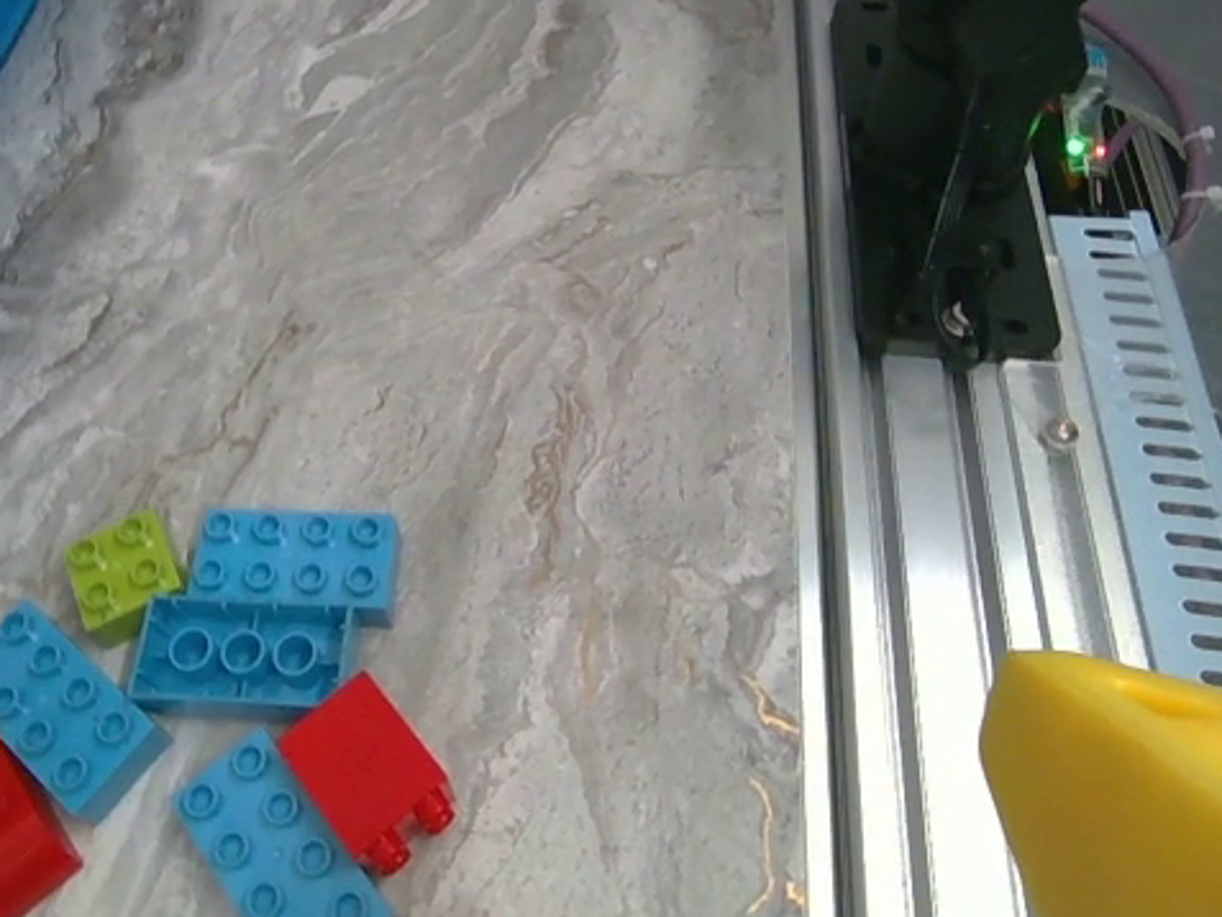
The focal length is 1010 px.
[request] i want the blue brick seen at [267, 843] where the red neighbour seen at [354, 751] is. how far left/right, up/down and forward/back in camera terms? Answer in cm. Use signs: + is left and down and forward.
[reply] [-2.4, -2.5, 0.1]
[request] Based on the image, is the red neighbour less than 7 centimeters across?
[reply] yes
